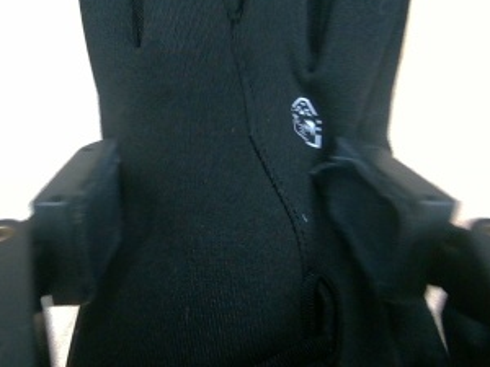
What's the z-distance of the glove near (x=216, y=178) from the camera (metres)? 0.104 metres
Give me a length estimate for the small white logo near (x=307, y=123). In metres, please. 0.017 metres
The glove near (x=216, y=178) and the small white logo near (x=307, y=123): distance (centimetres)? 3.5 centimetres
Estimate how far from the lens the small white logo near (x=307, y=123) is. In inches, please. 4.4 inches
